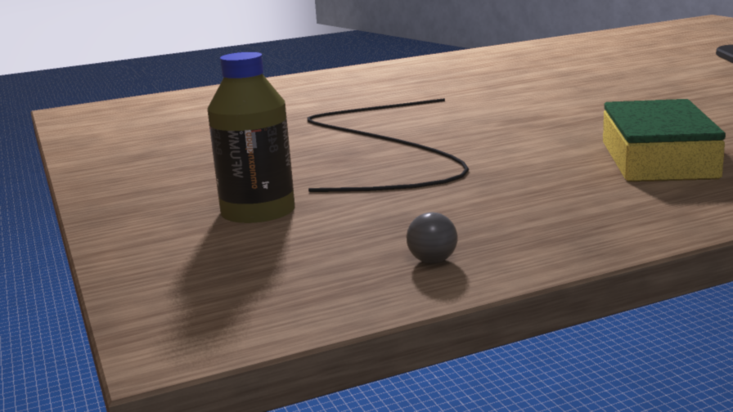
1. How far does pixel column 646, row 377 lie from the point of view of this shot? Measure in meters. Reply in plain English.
It's about 1.538 m away.
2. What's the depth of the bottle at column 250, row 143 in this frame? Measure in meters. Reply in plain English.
The depth is 0.626 m.
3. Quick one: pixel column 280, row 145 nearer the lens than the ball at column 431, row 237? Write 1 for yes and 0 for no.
0
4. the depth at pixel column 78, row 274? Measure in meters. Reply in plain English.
It's about 0.577 m away.
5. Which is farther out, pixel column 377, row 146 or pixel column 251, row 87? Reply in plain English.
Pixel column 377, row 146, I'd say.
